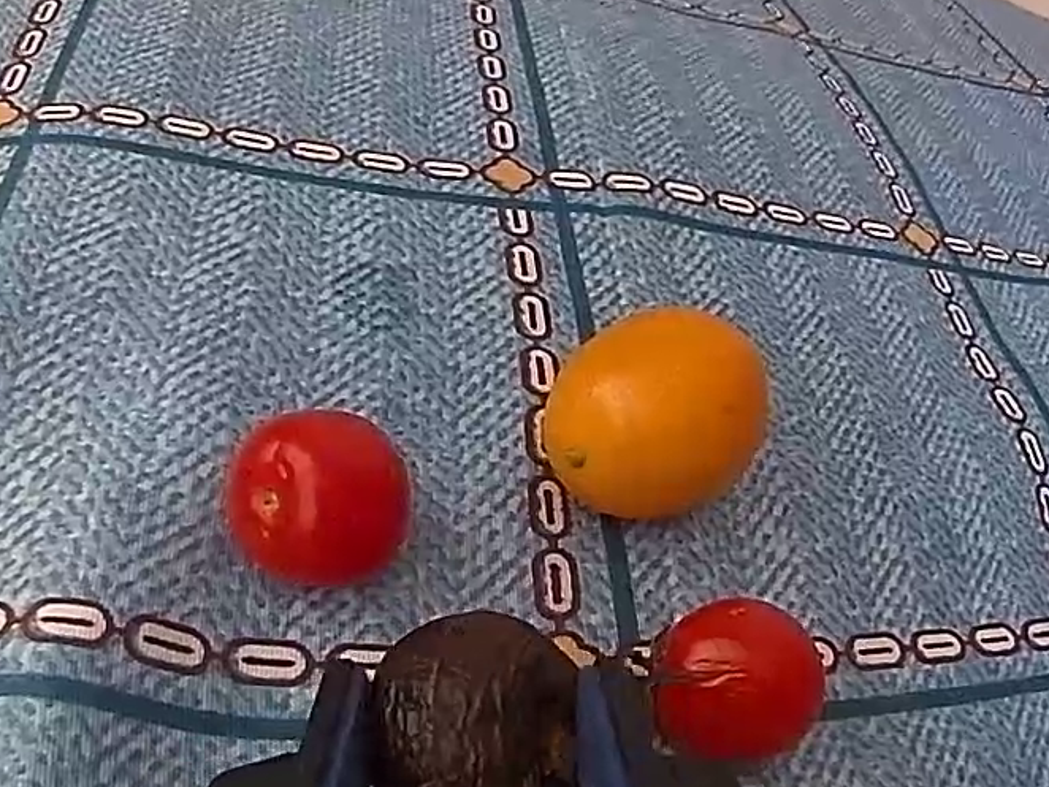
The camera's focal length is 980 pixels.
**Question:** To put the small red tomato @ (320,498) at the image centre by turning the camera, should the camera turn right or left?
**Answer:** Left.

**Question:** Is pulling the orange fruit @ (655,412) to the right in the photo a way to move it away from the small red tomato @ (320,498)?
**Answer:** Yes.

